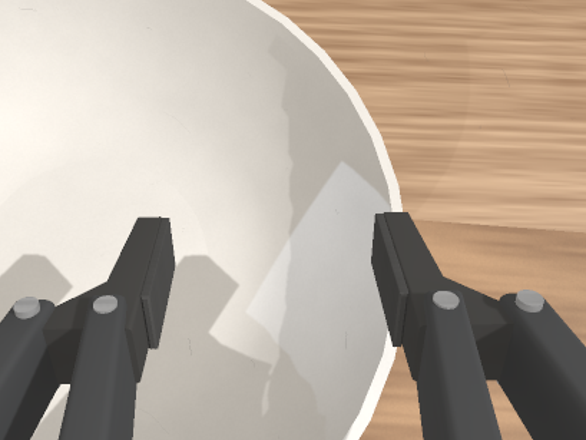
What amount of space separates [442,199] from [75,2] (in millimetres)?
145

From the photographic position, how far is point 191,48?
0.19 m

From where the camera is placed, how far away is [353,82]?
0.23m

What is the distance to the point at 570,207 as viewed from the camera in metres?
0.23

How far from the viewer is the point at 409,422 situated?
19.1cm

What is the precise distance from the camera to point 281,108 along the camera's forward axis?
190mm

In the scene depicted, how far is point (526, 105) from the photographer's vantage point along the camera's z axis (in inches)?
9.38

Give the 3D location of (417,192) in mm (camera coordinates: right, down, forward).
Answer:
(45, -10, 219)

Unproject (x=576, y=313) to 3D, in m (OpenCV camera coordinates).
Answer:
(0.097, 0.032, 0.212)

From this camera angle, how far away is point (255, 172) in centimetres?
19.7

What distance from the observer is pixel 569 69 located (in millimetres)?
247
